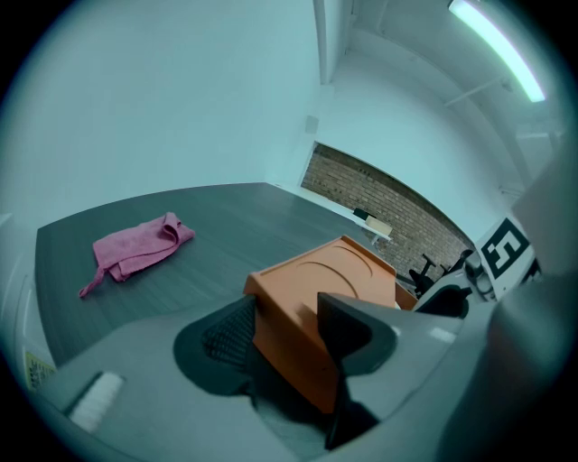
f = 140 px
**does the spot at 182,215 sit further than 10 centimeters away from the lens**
yep

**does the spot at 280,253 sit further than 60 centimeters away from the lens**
nope

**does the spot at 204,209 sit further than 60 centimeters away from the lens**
nope

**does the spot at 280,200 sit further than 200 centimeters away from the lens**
nope

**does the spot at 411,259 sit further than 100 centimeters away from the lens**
yep

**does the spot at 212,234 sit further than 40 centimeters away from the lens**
nope

